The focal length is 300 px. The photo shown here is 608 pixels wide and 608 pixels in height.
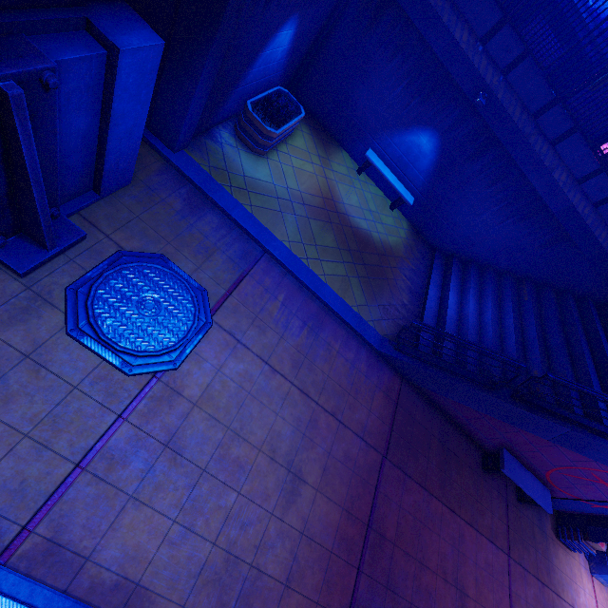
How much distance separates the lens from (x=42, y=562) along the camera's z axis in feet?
11.2

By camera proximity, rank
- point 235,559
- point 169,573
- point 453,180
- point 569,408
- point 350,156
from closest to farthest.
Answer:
point 169,573 → point 235,559 → point 569,408 → point 453,180 → point 350,156

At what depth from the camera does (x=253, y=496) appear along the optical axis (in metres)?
4.97

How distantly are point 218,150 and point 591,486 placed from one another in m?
13.5

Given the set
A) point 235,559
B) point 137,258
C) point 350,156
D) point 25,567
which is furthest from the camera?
point 350,156

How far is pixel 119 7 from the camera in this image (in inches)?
143

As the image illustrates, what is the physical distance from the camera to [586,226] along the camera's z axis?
985 centimetres

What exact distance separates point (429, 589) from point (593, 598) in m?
8.23

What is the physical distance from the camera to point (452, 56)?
839 centimetres

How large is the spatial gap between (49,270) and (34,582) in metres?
3.85

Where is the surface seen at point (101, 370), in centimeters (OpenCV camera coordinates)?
(-295, 97, 442)

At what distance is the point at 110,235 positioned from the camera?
5.24 m

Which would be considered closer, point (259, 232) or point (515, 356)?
point (259, 232)

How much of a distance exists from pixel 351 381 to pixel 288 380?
179 centimetres

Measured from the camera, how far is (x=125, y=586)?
3736mm

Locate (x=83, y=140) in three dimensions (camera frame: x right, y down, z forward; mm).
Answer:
(-3045, -2259, 4191)

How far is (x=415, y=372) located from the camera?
8.04 metres

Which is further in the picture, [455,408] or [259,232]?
[455,408]

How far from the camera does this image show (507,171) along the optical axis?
973cm

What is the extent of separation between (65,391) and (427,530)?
766 centimetres

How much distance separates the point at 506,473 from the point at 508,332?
4196mm

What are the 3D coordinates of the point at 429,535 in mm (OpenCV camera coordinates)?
(2816, 5175, 6801)

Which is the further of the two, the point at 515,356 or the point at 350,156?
the point at 350,156
